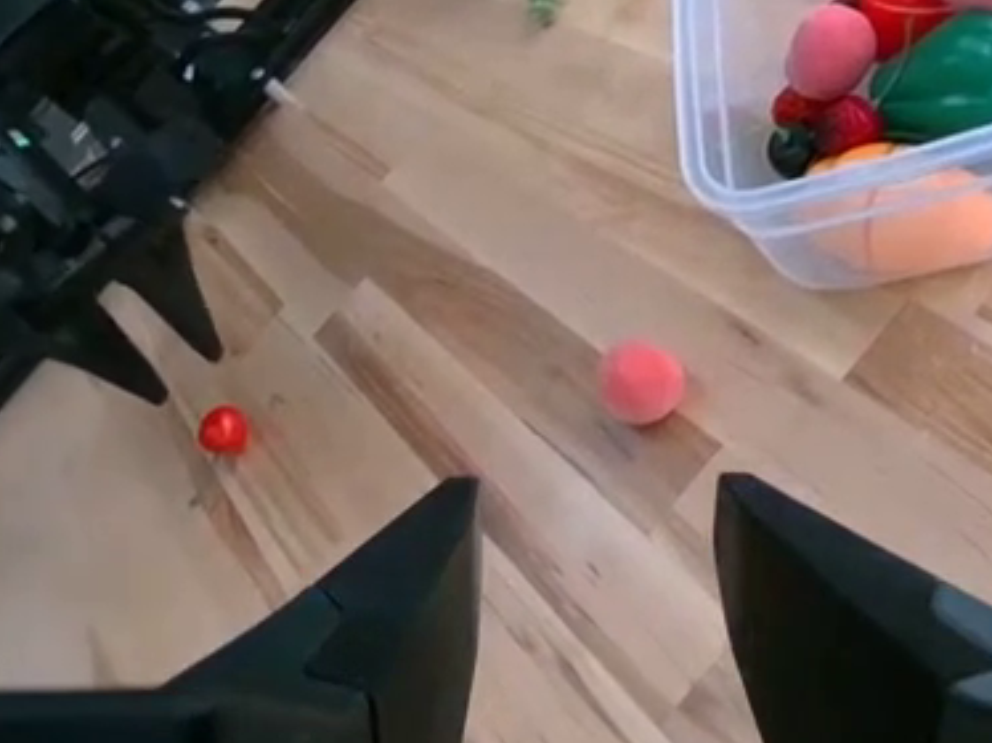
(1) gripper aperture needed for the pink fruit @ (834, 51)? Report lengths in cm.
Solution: around 3.0 cm
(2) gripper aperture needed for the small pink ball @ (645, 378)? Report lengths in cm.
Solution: around 3.2 cm
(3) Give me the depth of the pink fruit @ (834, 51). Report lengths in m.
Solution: around 0.319 m
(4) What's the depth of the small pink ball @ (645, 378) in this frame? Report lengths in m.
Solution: around 0.327 m
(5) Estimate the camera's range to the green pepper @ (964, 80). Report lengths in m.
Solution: around 0.287 m
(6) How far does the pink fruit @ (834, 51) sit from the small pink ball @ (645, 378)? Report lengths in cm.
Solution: around 13.9 cm
